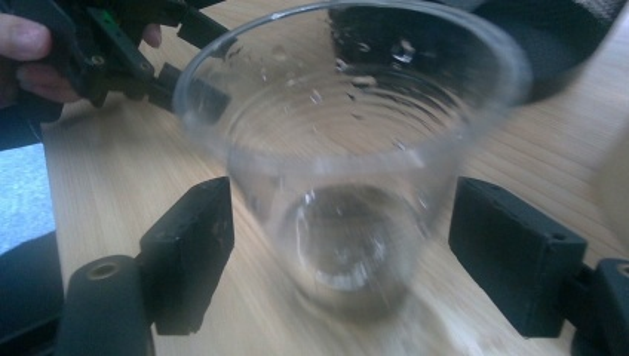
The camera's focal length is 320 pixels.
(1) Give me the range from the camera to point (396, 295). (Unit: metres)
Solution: Point (396, 295) sits about 0.128m away.
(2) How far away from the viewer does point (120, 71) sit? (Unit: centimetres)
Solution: Its depth is about 16.5cm.
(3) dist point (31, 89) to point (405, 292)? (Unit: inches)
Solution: Close to 10.0in.
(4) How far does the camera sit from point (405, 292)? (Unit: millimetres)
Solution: Point (405, 292) sits about 129mm away.
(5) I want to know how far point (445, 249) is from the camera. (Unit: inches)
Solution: Approximately 5.5in.
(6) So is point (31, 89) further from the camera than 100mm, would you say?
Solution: Yes
